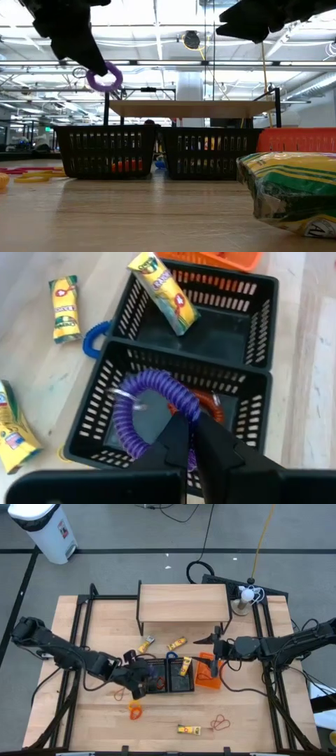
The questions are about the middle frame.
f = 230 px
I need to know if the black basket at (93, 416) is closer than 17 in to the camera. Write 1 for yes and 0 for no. 1
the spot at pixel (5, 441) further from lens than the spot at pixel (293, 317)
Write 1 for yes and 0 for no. 0
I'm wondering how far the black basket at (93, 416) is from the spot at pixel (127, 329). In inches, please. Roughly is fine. 4 in
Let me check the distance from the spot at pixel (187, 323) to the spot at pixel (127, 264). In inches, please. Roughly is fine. 6 in
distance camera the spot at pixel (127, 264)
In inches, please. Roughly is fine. 13 in
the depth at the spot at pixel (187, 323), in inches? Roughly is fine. 10 in
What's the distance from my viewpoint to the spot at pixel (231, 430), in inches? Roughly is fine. 9 in
